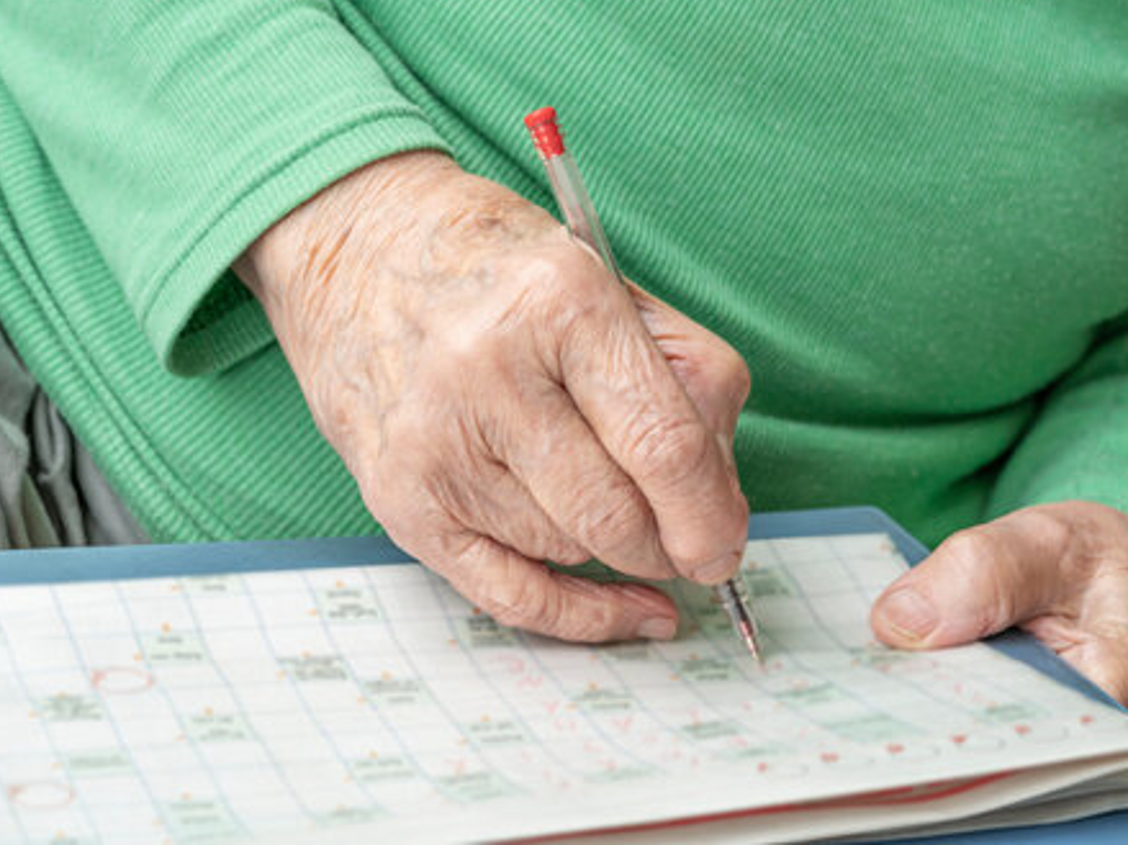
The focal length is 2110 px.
Q1. Is the ballpoint pen seen at (x=599, y=242) nearer to the camera than point (x=898, y=378), or the other way round?
A1. The ballpoint pen seen at (x=599, y=242)

Q2. Straight-line distance, the ballpoint pen seen at (x=599, y=242) to point (x=525, y=32)?
A2. Roughly 8.9 cm

Q3. How far into the scene is point (x=792, y=584), counting from the camera?
A3. Roughly 51.5 cm

Q4. If you measured from the camera, would point (x=525, y=32) or point (x=91, y=640) be closer?
A4. Point (x=91, y=640)

Q5. Distance of point (x=898, y=378) relative to point (x=91, y=640)?
A5. Roughly 26.8 cm

